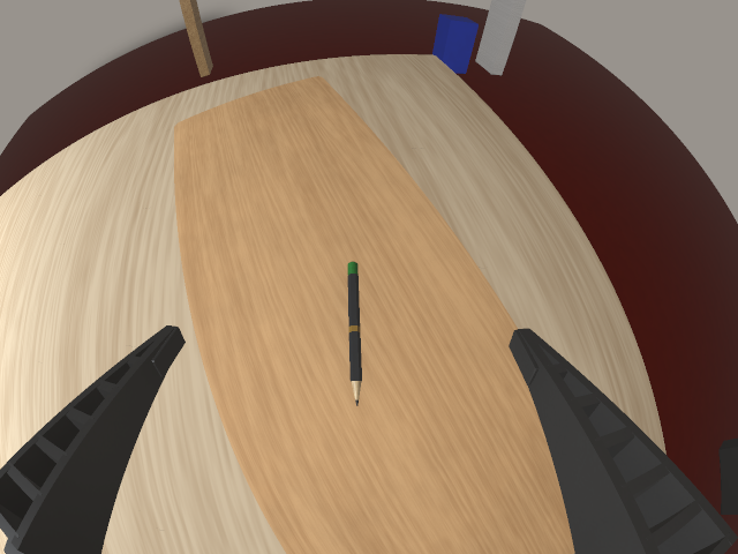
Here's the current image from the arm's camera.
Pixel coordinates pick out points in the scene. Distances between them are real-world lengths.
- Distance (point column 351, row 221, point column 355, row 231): 1.2 centimetres.
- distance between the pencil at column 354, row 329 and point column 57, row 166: 61.9 centimetres.
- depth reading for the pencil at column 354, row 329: 19.9 centimetres.
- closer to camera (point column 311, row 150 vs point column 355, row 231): Point column 355, row 231.
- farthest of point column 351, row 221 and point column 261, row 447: Point column 351, row 221.
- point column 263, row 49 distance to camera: 174.5 centimetres.
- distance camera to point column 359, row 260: 23.2 centimetres.
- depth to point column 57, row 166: 29.8 centimetres.
